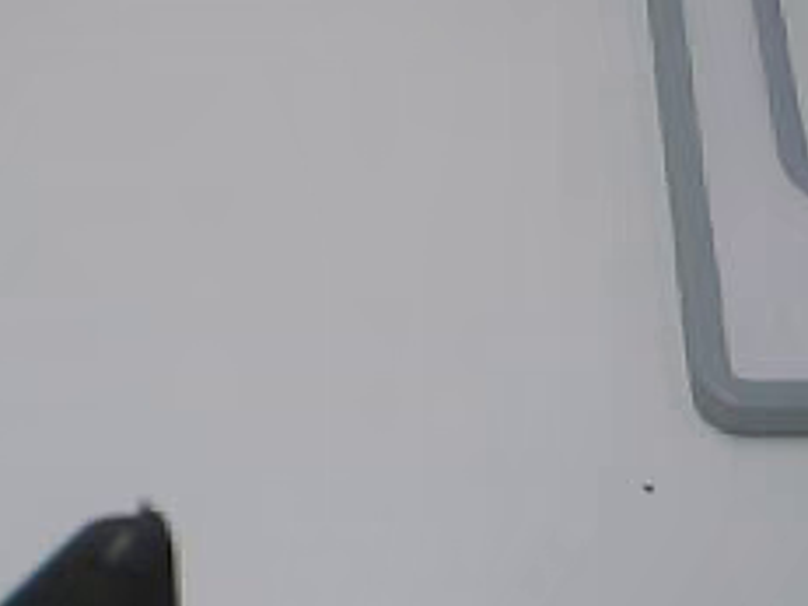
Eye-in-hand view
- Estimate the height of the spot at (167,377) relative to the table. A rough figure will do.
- 0 centimeters
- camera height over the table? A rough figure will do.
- 33 centimeters
